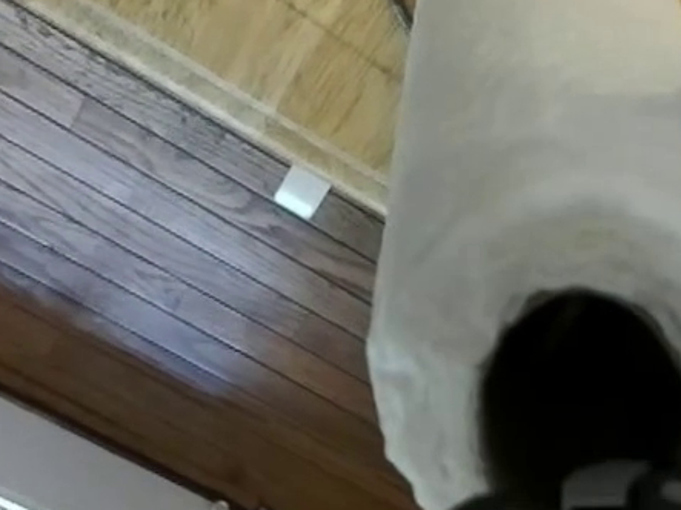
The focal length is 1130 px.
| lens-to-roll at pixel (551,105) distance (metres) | 0.18 |
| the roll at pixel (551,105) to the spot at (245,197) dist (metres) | 1.37 |
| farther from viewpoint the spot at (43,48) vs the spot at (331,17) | spot at (43,48) |
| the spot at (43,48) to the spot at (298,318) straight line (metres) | 0.48 |
